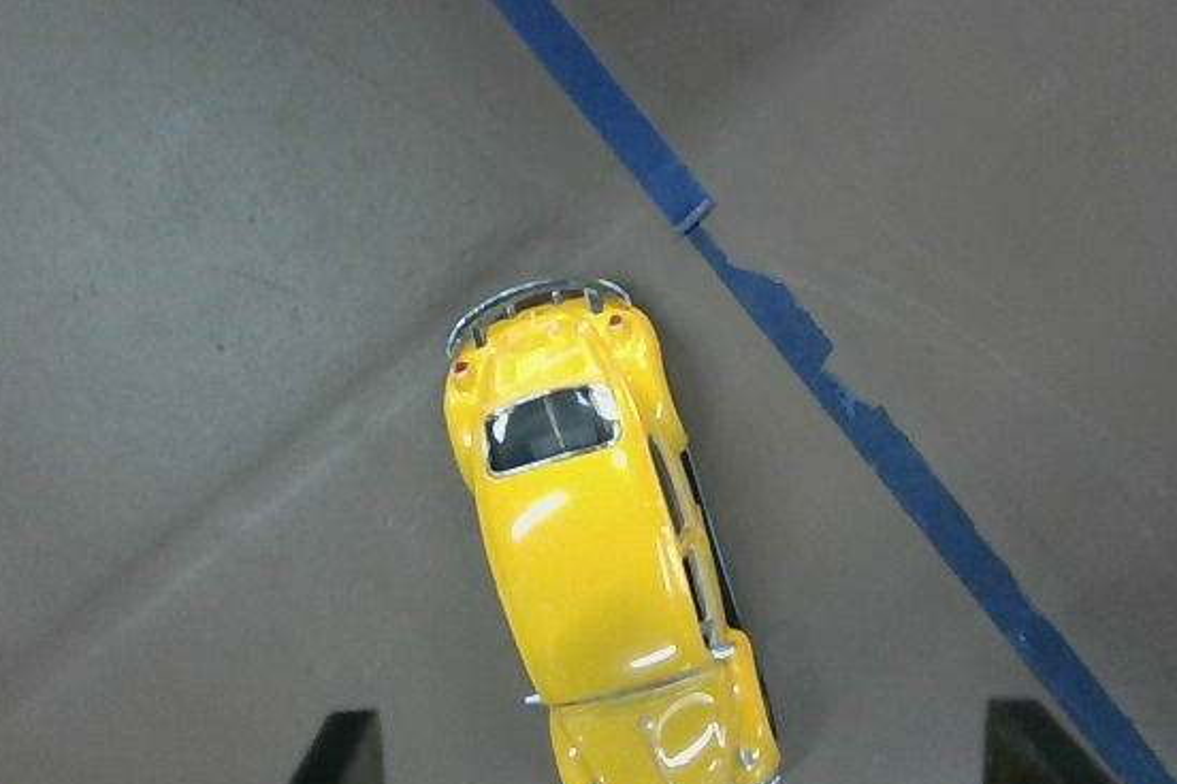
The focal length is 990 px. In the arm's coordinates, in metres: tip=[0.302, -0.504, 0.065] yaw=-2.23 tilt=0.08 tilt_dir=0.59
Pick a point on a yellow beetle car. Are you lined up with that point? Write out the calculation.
Yellow beetle car: at (563, 420)
Going straight down, the gripper lands at: (677, 657)
Offset right in the picture ≈ -0.021 m
Offset up in the picture ≈ 0.045 m
Picture right, in the arm's axes = (cos(yaw), sin(yaw)) = (cos(-2.23), sin(-2.23)) = (-0.612, -0.790)
Picture up, in the arm's axes = (-sin(yaw), cos(yaw)) = (0.790, -0.612)
Move = offset right × picture right + offset up × picture up = -0.021 × (-0.612, -0.790) + 0.045 × (0.790, -0.612) = (0.048, -0.011) m
Target = tip + move = (0.302, -0.504) + (0.048, -0.011) = (0.350, -0.515) m
Length of the move = √(0.048² + (-0.011)²) = 0.049 m
Lined up (within 0.02 m)? 0.049 ≥ 0.02, so no
